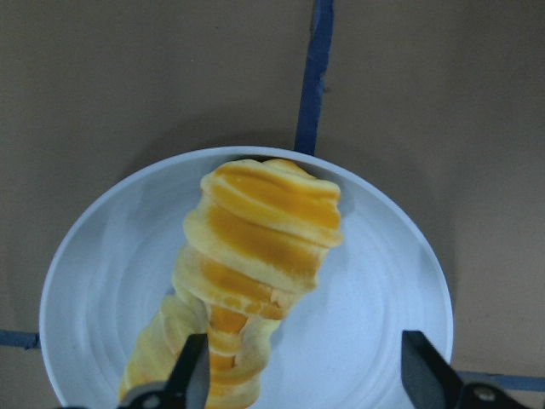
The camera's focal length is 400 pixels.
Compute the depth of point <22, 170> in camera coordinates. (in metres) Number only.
0.196
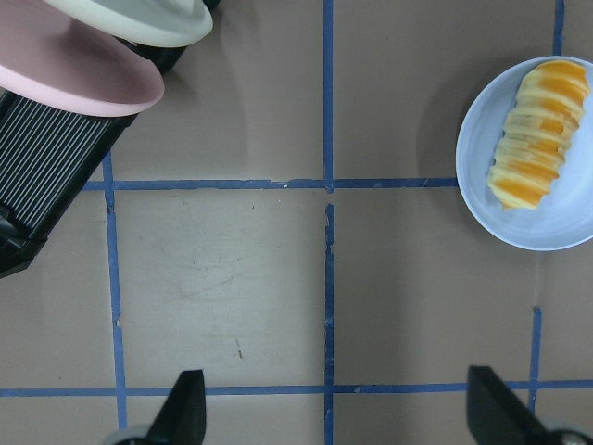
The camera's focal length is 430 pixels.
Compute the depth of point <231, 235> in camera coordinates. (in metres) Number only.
0.478
